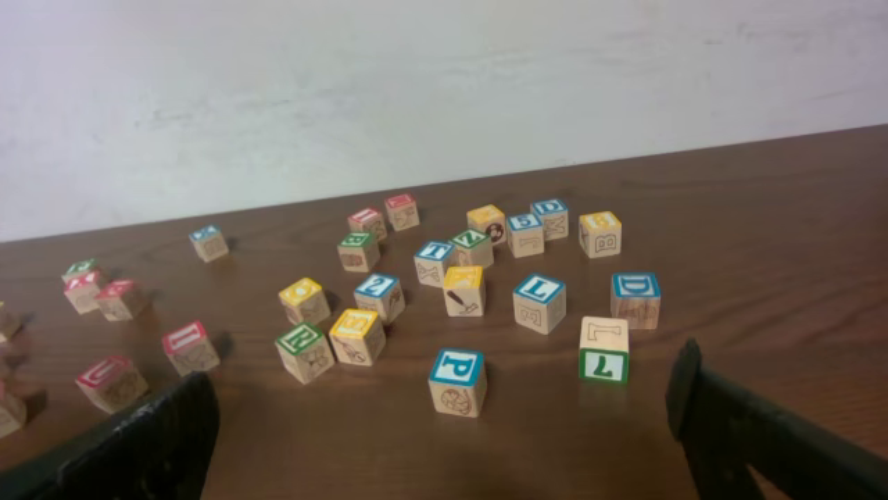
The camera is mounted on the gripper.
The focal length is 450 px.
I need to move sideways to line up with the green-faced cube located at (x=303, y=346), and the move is 4.0 inches to the left.
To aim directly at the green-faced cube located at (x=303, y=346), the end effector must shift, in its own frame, down.
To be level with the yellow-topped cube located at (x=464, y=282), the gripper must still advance 9.8 inches.
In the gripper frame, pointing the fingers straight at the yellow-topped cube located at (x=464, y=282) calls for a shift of 0.7 inches to the right and 4.2 inches down.
